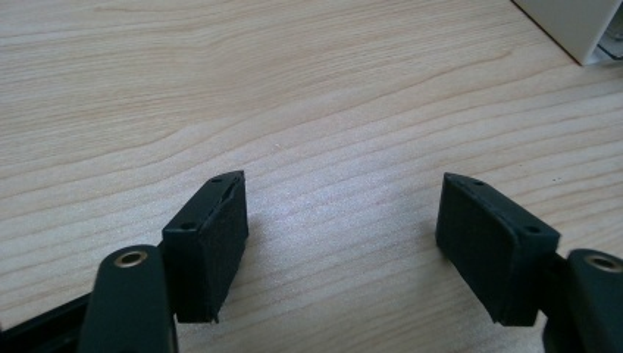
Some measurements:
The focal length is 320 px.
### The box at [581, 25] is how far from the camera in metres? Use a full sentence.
The depth of the box at [581, 25] is 0.141 meters.

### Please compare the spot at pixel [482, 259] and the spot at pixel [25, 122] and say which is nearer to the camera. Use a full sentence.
Weighing the spot at pixel [482, 259] against the spot at pixel [25, 122] for camera distance, the nearer is the spot at pixel [482, 259].

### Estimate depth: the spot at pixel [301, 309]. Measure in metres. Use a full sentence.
From the viewpoint of this photo, the spot at pixel [301, 309] is 0.096 meters away.

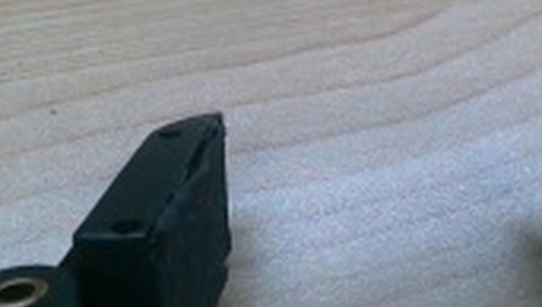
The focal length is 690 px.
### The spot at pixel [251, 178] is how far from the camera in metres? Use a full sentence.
The depth of the spot at pixel [251, 178] is 0.116 meters.

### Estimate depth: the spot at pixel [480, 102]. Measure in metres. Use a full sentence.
From the viewpoint of this photo, the spot at pixel [480, 102] is 0.120 meters away.

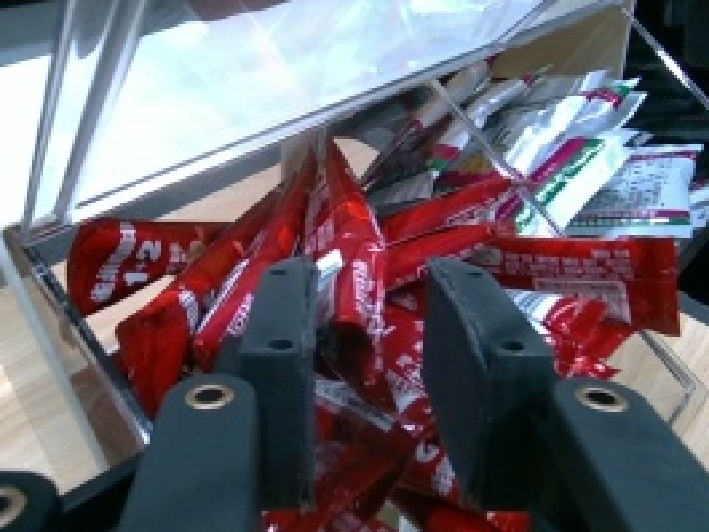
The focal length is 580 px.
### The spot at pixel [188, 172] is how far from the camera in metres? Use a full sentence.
The depth of the spot at pixel [188, 172] is 0.105 meters.

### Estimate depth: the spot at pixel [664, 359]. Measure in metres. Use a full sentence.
From the viewpoint of this photo, the spot at pixel [664, 359] is 0.316 meters away.

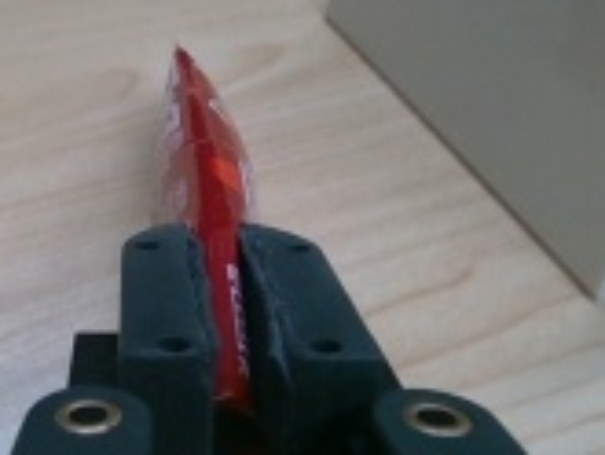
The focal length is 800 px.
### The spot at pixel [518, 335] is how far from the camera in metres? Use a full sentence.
The depth of the spot at pixel [518, 335] is 0.198 meters.

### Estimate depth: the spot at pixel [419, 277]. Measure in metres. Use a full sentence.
From the viewpoint of this photo, the spot at pixel [419, 277] is 0.202 meters away.

